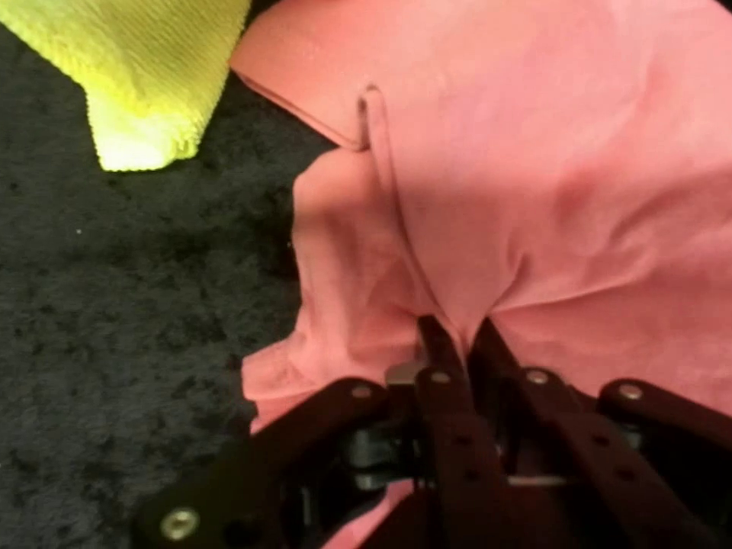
For this image, is pixel (16, 488) less than 290 mm away from the camera? Return a boolean.
True
I need to know which is nearer the camera, pixel (198, 241) or pixel (524, 88).
Pixel (524, 88) is closest.
Does the camera see pixel (51, 263) from a shorter distance than pixel (471, 278)? Return a boolean.
False
Distance of pixel (445, 412) from the lens, in millimeters?
It's about 109 mm away.
At what distance from the camera does pixel (229, 155) appear, in millimeters?
Around 183 mm.
how far pixel (229, 155) from pixel (524, 88)
Give it in millimeters.
About 93 mm.
Measure how far pixel (16, 488) and pixel (198, 241) are from each other. Give it in millimeters.
Roughly 118 mm.
How long would a straight line from pixel (51, 263) to pixel (445, 412) be, in millimeters?
roughly 149 mm
